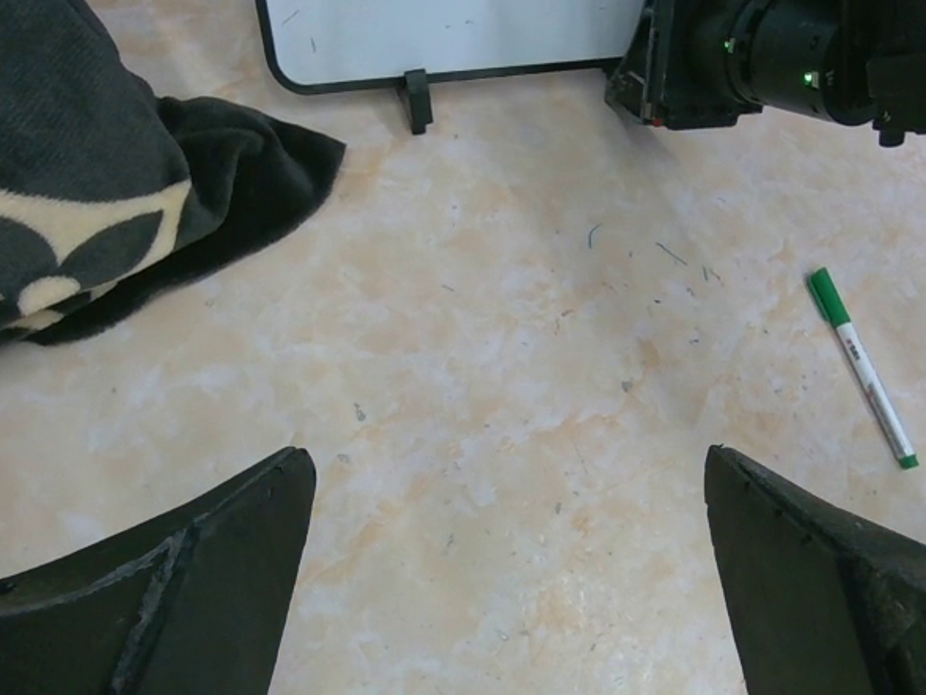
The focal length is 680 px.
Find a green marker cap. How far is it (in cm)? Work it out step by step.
Position in the image: (821, 283)
Edge pixels: (814, 272), (840, 324)
Apparent size = √((840 - 814)² + (324 - 272)²) = 58 px
Real size ≈ 3.9 cm
Depth = focal length · real size / apparent size = 680 · 3.9 / 58 = 45.7 cm
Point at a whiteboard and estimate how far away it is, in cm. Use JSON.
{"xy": [340, 43], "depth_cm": 38.5}
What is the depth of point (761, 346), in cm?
43.4
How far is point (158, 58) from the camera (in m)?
0.404
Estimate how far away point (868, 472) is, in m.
0.419
